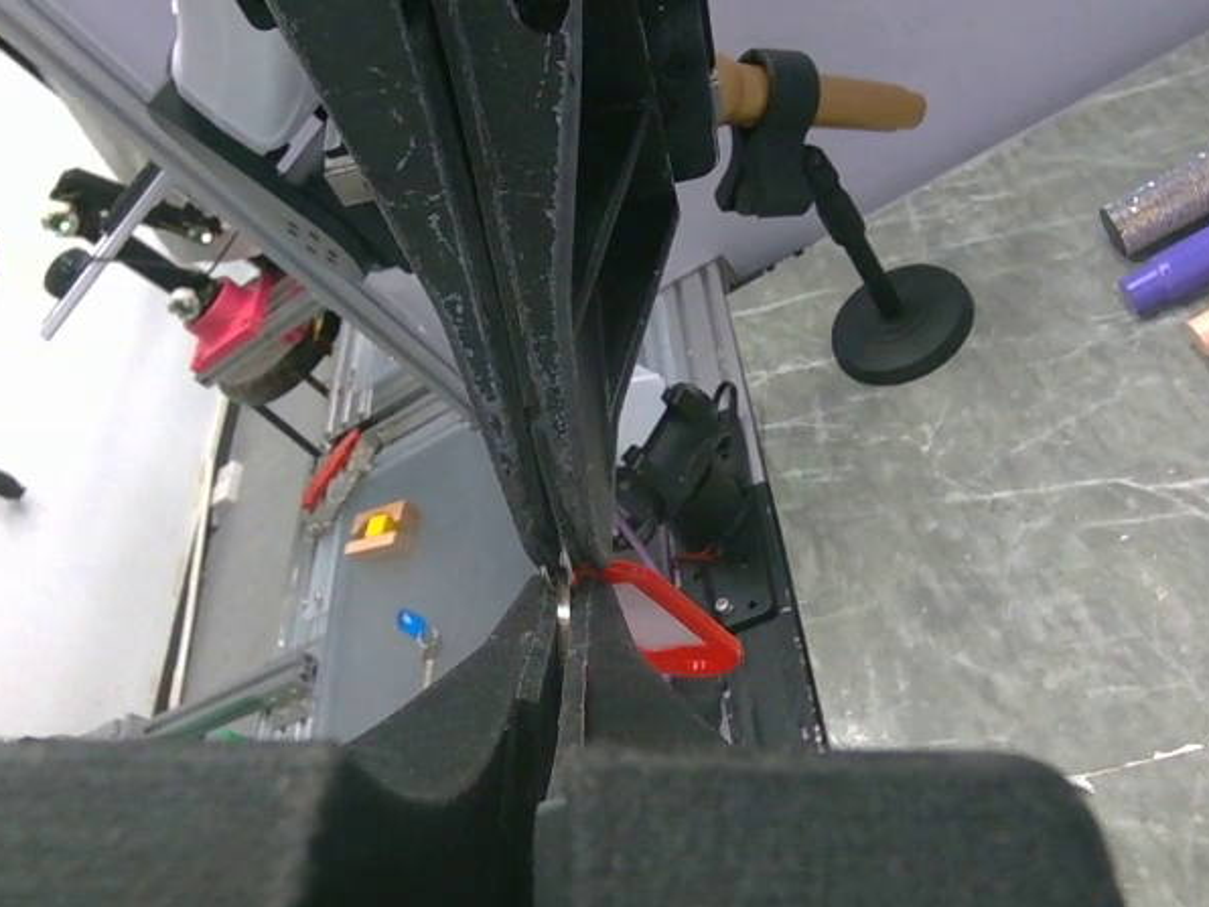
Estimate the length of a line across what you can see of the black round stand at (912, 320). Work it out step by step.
Actual span ≈ 10.7 cm
Edge pixels: (839, 360), (967, 291)
Apparent span = √((967 − 839)² + (360 − 291)²) = 145 px
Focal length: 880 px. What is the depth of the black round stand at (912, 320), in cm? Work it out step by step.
Depth = focal length × actual span / apparent span = 880 × 10.7 / 145 = 64.9 cm
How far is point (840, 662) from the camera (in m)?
0.58
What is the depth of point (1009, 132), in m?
0.76
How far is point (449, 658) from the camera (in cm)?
79.5
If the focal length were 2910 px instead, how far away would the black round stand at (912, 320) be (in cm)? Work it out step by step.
Depth = focal length × actual span / apparent span = 2910 × 10.7 / 145 = 214.7 cm
